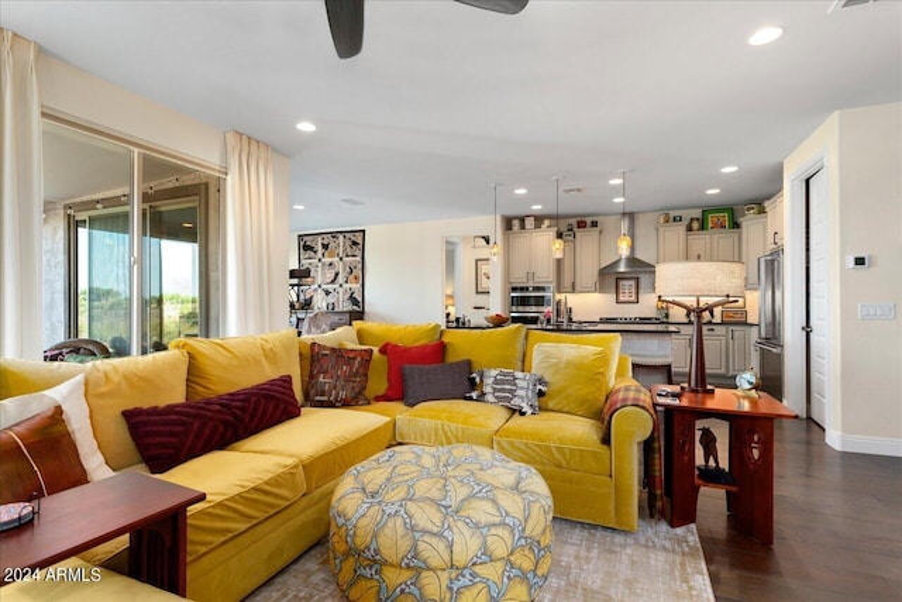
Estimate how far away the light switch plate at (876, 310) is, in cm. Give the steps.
Opposite edges: (857, 311), (896, 311)
Physical span ≈ 29.0 cm
Span in the image = 896 − 857 = 39 px
Focal length ≈ 430 px
Depth = focal length × physical span ÷ span in the image = 430 × 29.0 ÷ 39 = 319.7 cm
